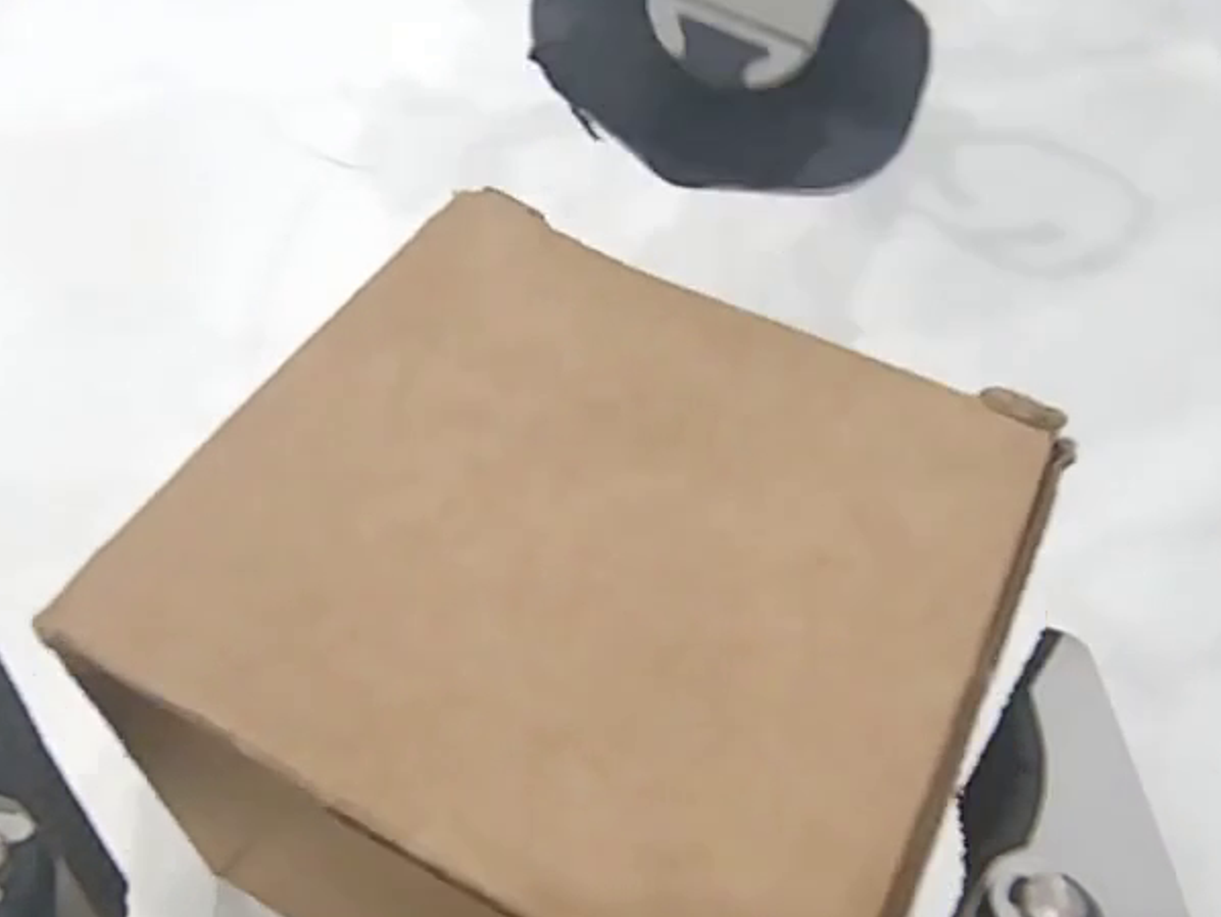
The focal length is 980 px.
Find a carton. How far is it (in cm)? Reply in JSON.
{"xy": [572, 648], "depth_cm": 8.9}
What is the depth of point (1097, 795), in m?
0.093
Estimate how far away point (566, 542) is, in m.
0.097
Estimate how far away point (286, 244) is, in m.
0.248
